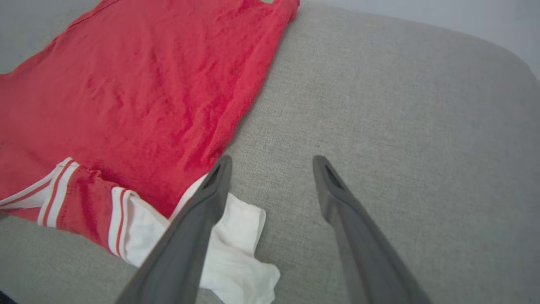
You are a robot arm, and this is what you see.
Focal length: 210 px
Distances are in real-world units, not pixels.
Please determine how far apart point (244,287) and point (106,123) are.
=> 0.209 metres
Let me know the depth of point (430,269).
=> 0.156 metres
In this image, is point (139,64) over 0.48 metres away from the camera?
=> no
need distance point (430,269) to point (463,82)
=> 0.227 metres
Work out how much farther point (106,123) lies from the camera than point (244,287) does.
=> 0.072 metres
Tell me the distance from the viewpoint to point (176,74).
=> 0.238 metres
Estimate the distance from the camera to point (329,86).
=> 0.230 metres
